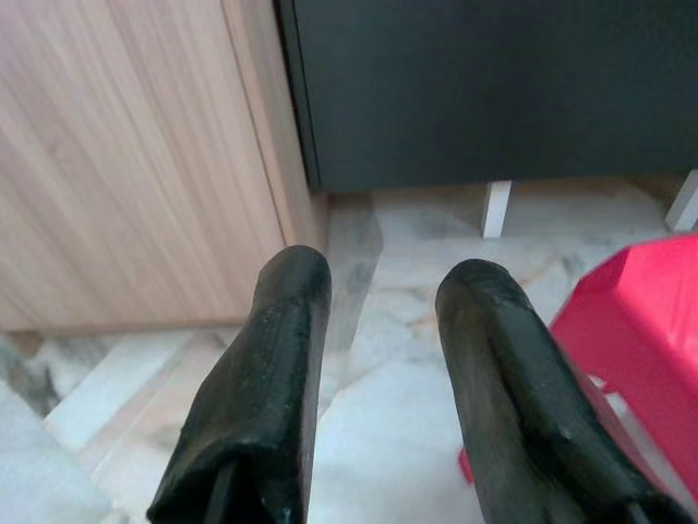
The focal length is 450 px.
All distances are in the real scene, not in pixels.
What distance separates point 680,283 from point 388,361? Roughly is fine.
0.53 meters.
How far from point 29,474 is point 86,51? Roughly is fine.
0.64 meters.
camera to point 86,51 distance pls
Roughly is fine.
0.44 meters.
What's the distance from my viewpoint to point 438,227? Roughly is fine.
1.00 meters.
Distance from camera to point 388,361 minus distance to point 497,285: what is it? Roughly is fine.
0.69 meters.
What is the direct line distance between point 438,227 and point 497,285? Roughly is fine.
0.94 meters.
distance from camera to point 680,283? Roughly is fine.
0.29 meters.
